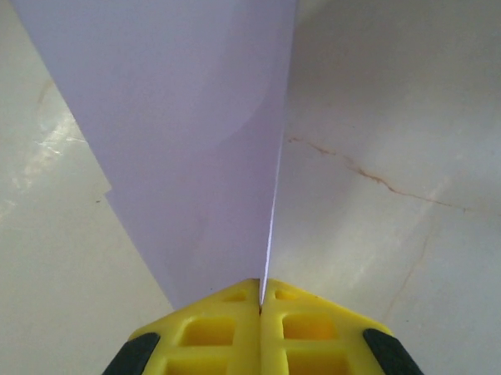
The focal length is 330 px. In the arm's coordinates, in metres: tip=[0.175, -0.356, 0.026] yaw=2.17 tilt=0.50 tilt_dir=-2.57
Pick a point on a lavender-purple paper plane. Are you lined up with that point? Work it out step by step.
Lavender-purple paper plane: at (189, 117)
Spot straight below the gripper: (260, 285)
Error right in the picture ≈ -0.022 m
Error up in the picture ≈ 0.055 m
Picture right, in the arm's axes = (cos(yaw), sin(yaw)) = (cos(2.17), sin(2.17)) = (-0.564, 0.826)
Picture up, in the arm's axes = (-sin(yaw), cos(yaw)) = (-0.826, -0.564)
Move = error right · picture right + error up · picture up = -0.022 · (-0.564, 0.826) + 0.055 · (-0.826, -0.564) = (-0.033, -0.049) m
Target = tip + move = (0.175, -0.356) + (-0.033, -0.049) = (0.142, -0.405) m
Length of the move = √((-0.033)² + (-0.049)²) = 0.059 m
Lined up (within 0.02 m)? 0.059 ≥ 0.02, so no
